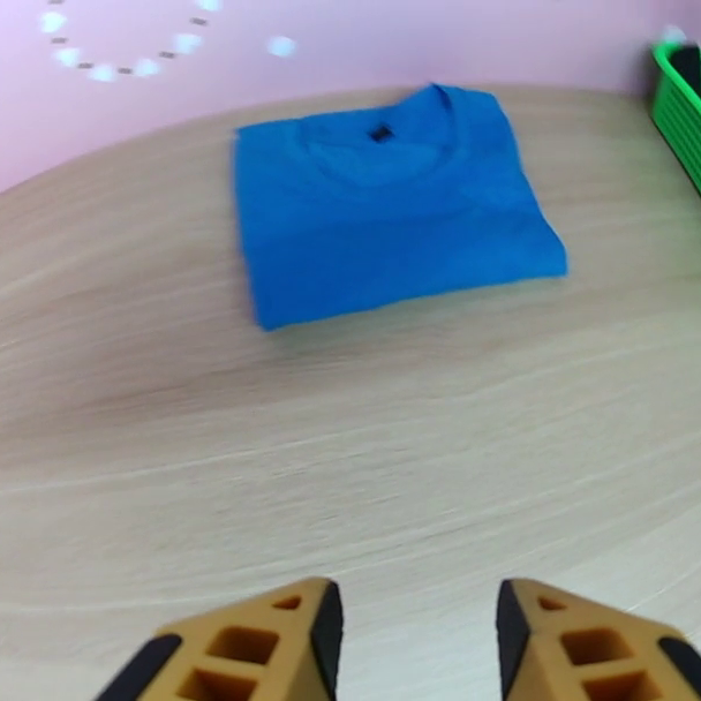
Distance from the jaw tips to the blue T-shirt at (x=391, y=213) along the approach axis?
30.6 cm.

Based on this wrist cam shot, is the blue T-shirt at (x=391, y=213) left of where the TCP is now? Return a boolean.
True

